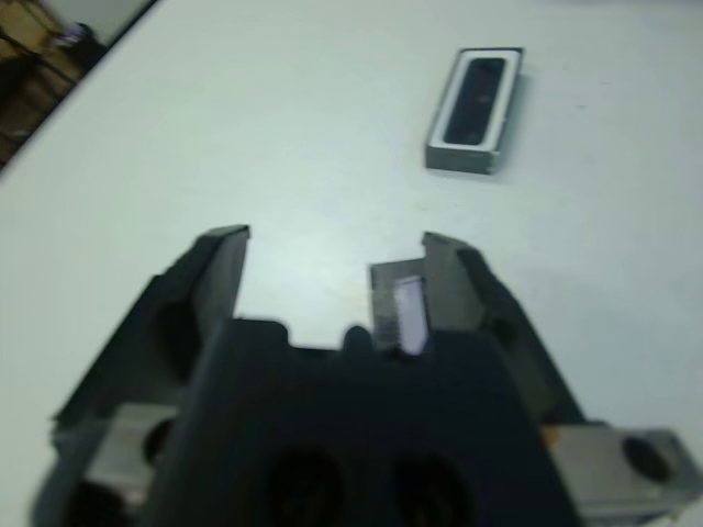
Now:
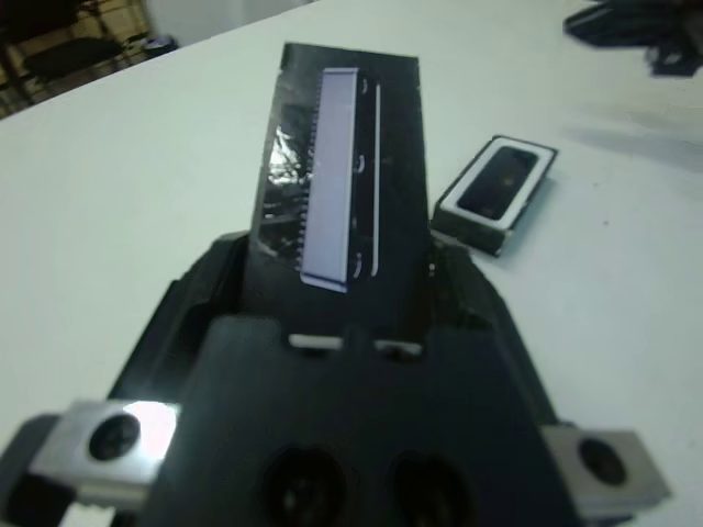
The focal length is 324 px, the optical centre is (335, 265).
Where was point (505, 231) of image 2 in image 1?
[492, 151]
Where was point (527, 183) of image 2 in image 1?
[502, 95]
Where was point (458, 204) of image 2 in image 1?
[445, 139]
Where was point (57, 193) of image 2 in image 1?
[89, 244]
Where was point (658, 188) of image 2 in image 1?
[624, 53]
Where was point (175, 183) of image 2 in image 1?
[185, 199]
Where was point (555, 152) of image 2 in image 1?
[520, 51]
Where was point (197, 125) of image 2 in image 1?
[173, 132]
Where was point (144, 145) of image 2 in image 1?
[137, 170]
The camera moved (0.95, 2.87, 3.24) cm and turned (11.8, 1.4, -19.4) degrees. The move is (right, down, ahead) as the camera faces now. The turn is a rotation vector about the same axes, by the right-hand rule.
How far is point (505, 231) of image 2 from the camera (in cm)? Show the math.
In image 1: (492, 151)
Lens distortion: small
With the camera's turn undone = (492, 151) rotated by (-11.8, -1.4, 19.4) degrees = (494, 275)
Shift in y = 275 - 231 = 44 px
Pixels from centre = 275 - 265 = 10 px
Depth = (focal length * move down - pixels from centre * move ahead) / shift = (324 * 2.87 - 10 * 3.24) / 44 = (929.88 - 32.4) / 44 = 897.48 / 44 = 20.4 cm
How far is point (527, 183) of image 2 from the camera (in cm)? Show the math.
In image 1: (502, 95)
Lens distortion: small
With the camera's turn undone = (502, 95) rotated by (-11.8, -1.4, 19.4) degrees = (515, 230)
Shift in y = 230 - 183 = 47 px
Pixels from centre = 230 - 265 = -35 px
Depth = (focal length * move down - pixels from centre * move ahead) / shift = (324 * 2.87 - (-35) * 3.24) / 47 = (929.88 - (-113.4)) / 47 = 1043.28 / 47 = 22.2 cm
